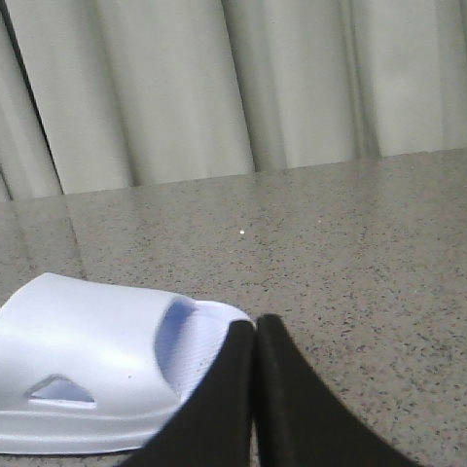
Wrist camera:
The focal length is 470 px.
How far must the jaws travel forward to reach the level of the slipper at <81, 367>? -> 82 mm
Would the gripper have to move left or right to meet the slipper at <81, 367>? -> left
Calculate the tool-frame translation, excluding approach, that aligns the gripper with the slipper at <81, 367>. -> left 78 mm, down 65 mm
